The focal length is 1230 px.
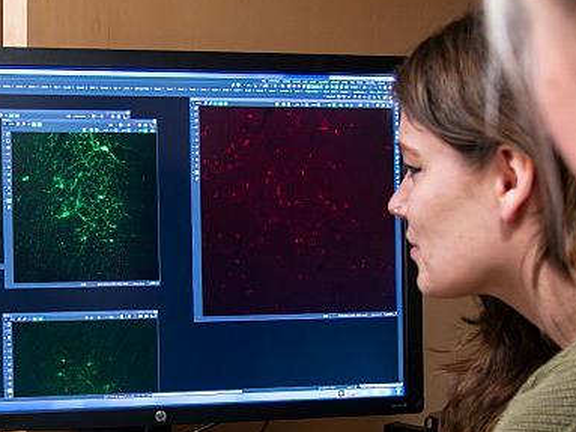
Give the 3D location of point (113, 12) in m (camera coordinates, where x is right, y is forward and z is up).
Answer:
(-0.23, 1.61, 0.27)

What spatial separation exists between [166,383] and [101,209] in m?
0.23

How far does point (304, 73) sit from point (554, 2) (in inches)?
37.7

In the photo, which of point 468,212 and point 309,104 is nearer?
point 468,212

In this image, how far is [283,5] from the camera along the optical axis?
1.81m

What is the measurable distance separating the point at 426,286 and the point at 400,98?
0.21 meters

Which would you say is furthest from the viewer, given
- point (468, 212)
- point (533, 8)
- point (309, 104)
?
point (309, 104)

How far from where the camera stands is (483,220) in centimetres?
130

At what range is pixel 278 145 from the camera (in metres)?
1.55

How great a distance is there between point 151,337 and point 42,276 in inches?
6.2

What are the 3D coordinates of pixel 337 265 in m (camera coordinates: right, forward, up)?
(0.06, 1.60, -0.06)

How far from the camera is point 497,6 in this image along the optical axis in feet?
2.18

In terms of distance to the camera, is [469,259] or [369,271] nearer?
[469,259]

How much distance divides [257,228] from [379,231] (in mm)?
170

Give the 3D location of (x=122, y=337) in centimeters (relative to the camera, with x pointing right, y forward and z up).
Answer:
(-20, 148, -15)

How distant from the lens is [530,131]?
122cm

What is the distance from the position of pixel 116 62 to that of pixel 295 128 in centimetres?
25

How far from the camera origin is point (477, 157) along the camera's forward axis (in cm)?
129

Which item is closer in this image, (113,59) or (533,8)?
(533,8)

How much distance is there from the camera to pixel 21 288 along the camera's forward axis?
1429 millimetres

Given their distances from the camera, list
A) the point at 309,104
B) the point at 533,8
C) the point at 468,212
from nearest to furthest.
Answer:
the point at 533,8
the point at 468,212
the point at 309,104

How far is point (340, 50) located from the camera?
74.5 inches

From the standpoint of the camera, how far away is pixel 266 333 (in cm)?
156
